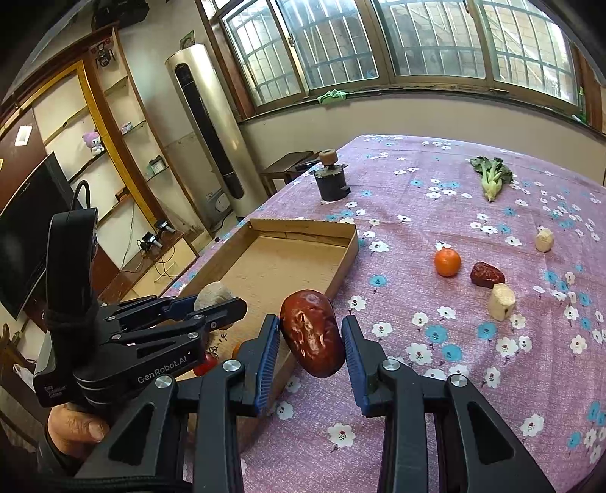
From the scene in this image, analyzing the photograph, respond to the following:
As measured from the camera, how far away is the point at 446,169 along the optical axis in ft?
1.375

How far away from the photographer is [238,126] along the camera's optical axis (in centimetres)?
187.5

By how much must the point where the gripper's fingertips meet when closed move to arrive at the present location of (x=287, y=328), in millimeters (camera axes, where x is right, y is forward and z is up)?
(-12, -14, 2)

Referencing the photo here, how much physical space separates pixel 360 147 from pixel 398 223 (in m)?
0.404

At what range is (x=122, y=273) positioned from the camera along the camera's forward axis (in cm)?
152.6

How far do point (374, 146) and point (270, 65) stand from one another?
5.540 ft

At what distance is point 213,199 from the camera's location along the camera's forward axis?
83.45 inches

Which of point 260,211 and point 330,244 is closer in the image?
point 330,244

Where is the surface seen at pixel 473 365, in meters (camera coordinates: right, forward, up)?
(0.153, 0.161, -0.097)

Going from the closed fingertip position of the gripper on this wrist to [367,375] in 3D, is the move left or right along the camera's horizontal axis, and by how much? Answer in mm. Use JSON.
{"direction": "right", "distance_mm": 20}

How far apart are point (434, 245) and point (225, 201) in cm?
226.9

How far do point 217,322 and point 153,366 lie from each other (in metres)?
0.070

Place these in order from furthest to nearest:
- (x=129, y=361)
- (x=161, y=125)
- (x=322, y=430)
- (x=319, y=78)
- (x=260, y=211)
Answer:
(x=161, y=125) → (x=319, y=78) → (x=260, y=211) → (x=322, y=430) → (x=129, y=361)

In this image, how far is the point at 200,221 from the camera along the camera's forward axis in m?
2.002

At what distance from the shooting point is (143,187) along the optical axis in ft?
4.959

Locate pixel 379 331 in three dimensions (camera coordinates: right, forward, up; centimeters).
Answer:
(7.3, 22.6, -7.2)

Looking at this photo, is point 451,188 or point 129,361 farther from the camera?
point 451,188

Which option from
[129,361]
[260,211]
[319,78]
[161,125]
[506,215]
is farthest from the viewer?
[161,125]

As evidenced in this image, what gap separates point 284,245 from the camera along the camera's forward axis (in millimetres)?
375

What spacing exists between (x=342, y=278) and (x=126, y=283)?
6.037 ft

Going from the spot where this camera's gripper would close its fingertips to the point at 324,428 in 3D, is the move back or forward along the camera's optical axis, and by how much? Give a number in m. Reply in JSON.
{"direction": "forward", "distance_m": 0.038}

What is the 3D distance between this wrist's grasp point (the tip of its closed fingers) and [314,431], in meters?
0.120

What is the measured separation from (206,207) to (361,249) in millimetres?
2130

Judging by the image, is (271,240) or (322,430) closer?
(322,430)

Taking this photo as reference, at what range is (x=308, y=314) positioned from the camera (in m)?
0.112

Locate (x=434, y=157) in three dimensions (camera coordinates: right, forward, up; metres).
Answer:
(0.305, 0.470, 0.252)

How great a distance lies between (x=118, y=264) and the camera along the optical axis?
5.166ft
